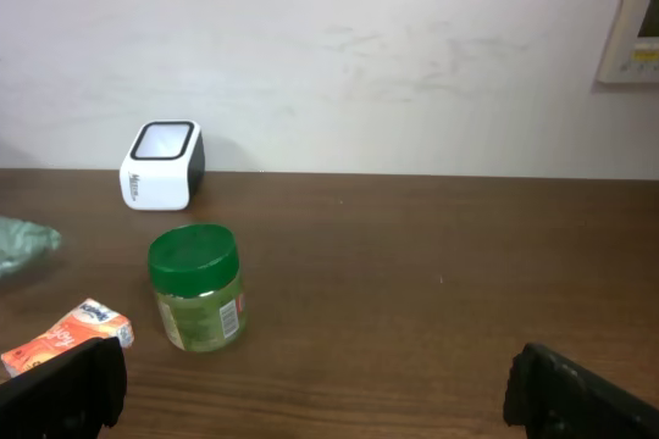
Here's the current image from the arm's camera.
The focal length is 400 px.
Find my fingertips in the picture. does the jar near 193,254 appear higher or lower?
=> higher
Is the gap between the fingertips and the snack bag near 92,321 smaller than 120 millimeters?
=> no
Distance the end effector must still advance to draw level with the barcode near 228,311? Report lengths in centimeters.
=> 17.4 centimeters
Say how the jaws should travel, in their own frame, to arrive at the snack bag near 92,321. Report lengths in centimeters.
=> 17.1 centimeters to the left, 12.9 centimeters down and 17.2 centimeters forward
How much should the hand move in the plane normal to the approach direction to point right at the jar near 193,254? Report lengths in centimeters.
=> 8.6 centimeters to the left and 7.3 centimeters down
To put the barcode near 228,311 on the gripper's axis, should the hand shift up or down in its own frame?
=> down
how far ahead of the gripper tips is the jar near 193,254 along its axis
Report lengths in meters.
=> 0.180 meters
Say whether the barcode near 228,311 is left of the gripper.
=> yes
